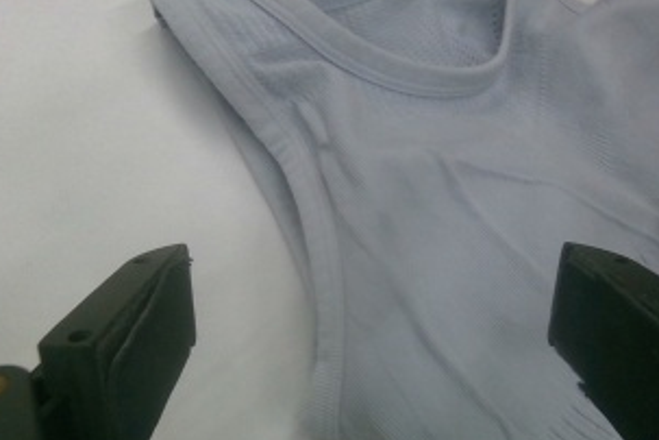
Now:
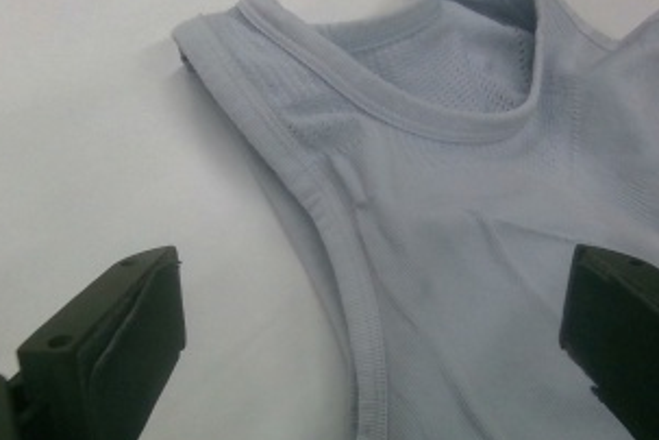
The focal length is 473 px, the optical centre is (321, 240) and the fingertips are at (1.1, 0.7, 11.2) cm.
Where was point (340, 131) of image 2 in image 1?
[306, 79]
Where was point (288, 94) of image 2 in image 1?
[255, 42]
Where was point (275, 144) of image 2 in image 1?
[242, 91]
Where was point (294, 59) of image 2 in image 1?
[262, 10]
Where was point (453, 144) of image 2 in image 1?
[421, 98]
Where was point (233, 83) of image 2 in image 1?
[202, 32]
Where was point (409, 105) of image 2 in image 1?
[376, 57]
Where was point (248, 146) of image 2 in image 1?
[216, 93]
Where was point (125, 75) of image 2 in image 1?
[99, 30]
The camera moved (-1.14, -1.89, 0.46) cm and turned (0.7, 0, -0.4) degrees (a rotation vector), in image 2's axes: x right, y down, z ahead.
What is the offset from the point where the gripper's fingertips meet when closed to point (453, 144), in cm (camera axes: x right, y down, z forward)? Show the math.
In image 1: (421, 98)
Lens distortion: small
Without the rotation = (421, 98) rotated by (-0.7, 0, 0.4) degrees = (422, 105)
Shift in y = 105 - 144 = -39 px
Pixels from centre = 105 - 240 = -135 px
Depth = (focal length * move down - pixels from centre * move ahead) / shift = (473 * (-1.89) - (-135) * 0.46) / (-39) = (-893.97 - (-62.1)) / (-39) = -831.87 / (-39) = 21.3 cm
Right of the camera = (x - centre x) * depth / focal length = (453 - 321) * 21.3 / 473 = 5.9 cm
Down from the camera = (y - centre y) * depth / focal length = (144 - 240) * 21.3 / 473 = -4.3 cm
From the fingertips = (right, down, depth) - fingertips = (5.9, -4.3, 21.3) - (1.1, 0.7, 11.2) = (4.8, -5.0, 10.1) cm
Between the fingers? no
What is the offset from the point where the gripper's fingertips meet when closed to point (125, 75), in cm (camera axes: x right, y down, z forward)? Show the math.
In image 1: (99, 30)
Lens distortion: small
Without the rotation = (99, 30) rotated by (-0.7, 0, 0.4) degrees = (102, 35)
Shift in y = 35 - 75 = -40 px
Pixels from centre = 35 - 240 = -205 px
Depth = (focal length * move down - pixels from centre * move ahead) / shift = (473 * (-1.89) - (-205) * 0.46) / (-40) = (-893.97 - (-94.3)) / (-40) = -799.67 / (-40) = 20.0 cm
Right of the camera: about -8.4 cm
Down from the camera: about -7.1 cm
From the fingertips = (right, down, depth) - fingertips = (-8.4, -7.1, 20.0) - (1.1, 0.7, 11.2) = (-9.5, -7.8, 8.8) cm
Between the fingers? no
